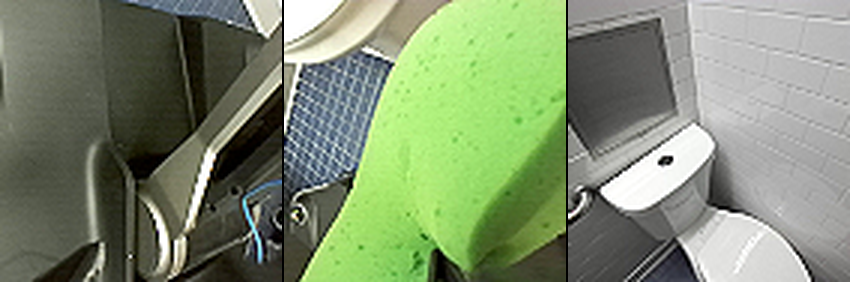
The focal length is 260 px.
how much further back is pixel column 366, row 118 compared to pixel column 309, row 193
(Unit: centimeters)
24.9 cm
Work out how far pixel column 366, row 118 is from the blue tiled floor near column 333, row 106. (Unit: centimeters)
17.7 cm
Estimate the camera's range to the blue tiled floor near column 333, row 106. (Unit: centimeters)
97.9 cm
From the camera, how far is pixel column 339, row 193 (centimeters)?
60.2 cm
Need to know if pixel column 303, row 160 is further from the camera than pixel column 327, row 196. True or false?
True
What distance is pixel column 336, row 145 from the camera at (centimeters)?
97.7 cm
